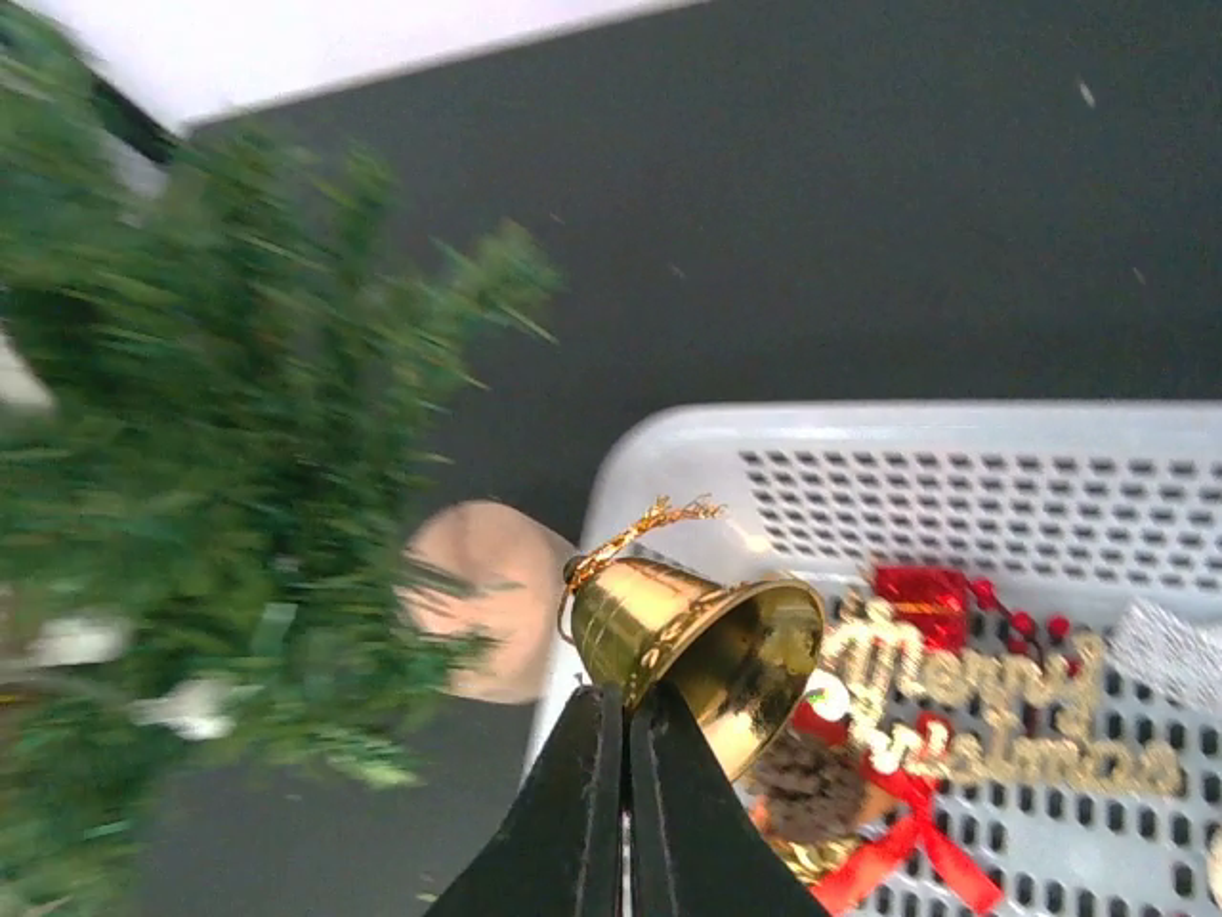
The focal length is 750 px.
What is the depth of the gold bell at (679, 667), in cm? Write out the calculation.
Actual size ≈ 3.5 cm
Endpoints: (580, 654), (805, 684)
Size in pixels = sqrt((805 - 580)^2 + (684 - 654)^2) = 227 px
Distance = focal length * actual size / size in pixels = 750 * 3.5 / 227 = 11.6 cm
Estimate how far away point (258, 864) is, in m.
0.412
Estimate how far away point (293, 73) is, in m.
0.679
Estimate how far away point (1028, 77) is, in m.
0.394
